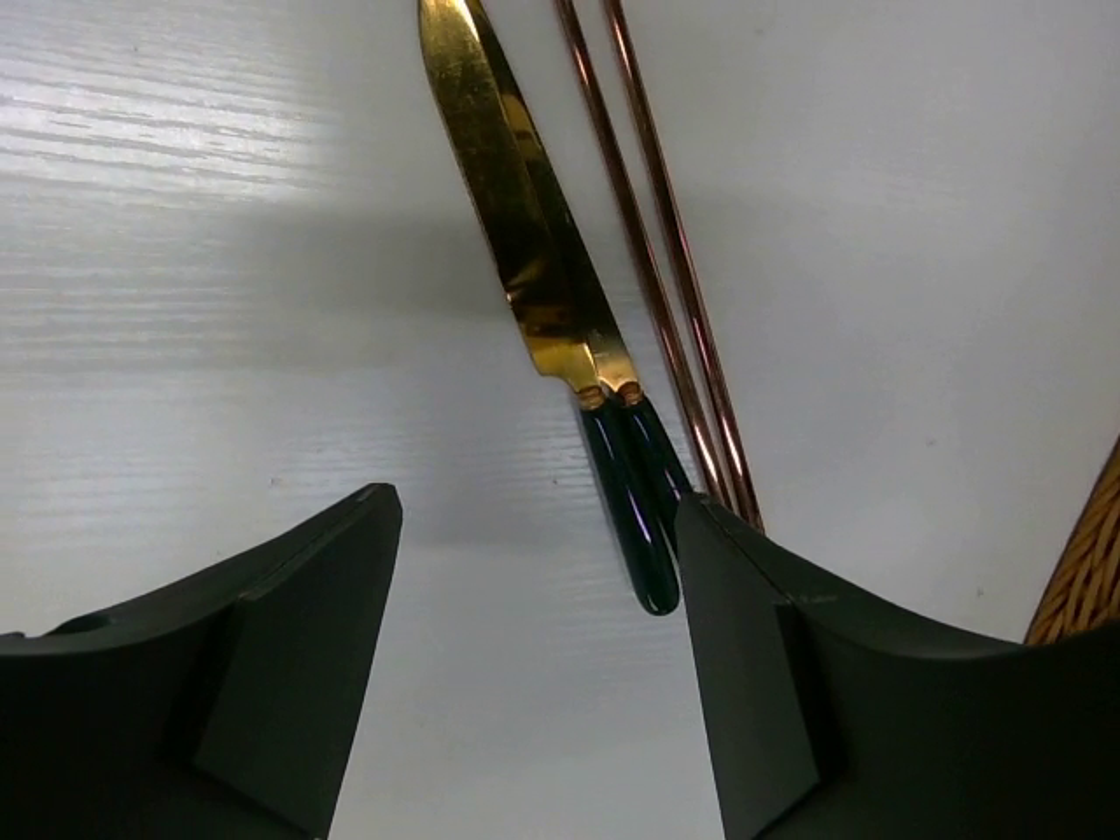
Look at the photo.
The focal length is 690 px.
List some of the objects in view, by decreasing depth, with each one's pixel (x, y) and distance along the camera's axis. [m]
1. brown wicker basket: [1082, 594], 0.278 m
2. copper metal chopstick: [742, 499], 0.226 m
3. gold knife: [557, 300], 0.181 m

